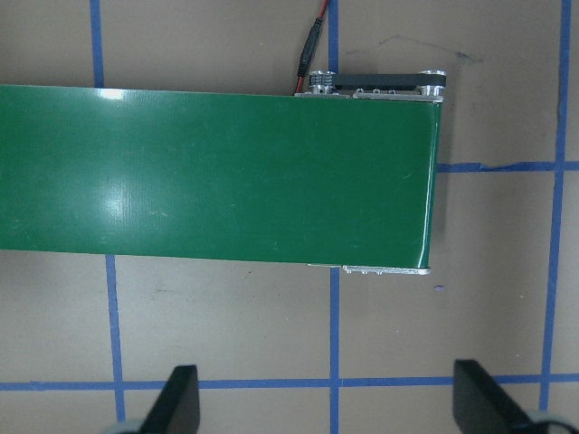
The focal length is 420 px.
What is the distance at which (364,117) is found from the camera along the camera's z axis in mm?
370

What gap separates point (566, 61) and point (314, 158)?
0.948 ft

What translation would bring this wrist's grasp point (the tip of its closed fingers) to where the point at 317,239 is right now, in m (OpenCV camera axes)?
(0.010, -0.037, 0.228)

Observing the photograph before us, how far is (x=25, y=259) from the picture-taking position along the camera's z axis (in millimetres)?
454

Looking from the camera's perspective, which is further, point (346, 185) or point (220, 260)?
point (220, 260)

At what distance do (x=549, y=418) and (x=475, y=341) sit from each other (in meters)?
0.134

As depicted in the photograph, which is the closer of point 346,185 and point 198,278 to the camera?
point 346,185

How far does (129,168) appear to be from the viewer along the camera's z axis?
38.1 cm

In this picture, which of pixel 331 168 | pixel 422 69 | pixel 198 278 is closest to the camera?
pixel 331 168

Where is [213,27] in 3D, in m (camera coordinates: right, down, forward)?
(-0.082, -0.190, 0.424)

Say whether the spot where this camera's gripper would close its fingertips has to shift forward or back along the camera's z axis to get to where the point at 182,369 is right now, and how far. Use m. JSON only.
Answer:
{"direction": "back", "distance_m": 0.019}

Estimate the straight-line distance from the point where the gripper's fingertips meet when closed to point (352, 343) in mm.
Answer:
325

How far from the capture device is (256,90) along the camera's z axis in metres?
0.432

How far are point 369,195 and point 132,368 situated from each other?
0.329 m

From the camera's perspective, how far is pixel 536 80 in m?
0.431

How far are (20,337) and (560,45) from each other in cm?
66.0

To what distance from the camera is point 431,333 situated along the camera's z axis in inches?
18.41

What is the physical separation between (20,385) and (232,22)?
0.466 meters

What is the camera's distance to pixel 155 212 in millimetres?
386

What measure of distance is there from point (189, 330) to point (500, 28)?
1.507ft

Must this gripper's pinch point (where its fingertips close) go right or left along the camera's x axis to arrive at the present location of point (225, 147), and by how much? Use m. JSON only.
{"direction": "left", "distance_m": 0.073}

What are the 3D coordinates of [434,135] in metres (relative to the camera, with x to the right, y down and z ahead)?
(0.125, -0.071, 0.373)

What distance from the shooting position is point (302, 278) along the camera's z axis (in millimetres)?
459

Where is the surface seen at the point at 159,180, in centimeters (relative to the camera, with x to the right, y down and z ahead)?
(-12.4, -3.1, 38.2)

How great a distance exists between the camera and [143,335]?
46.6 centimetres

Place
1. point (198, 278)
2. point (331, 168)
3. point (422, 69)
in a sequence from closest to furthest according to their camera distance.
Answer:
point (331, 168)
point (422, 69)
point (198, 278)
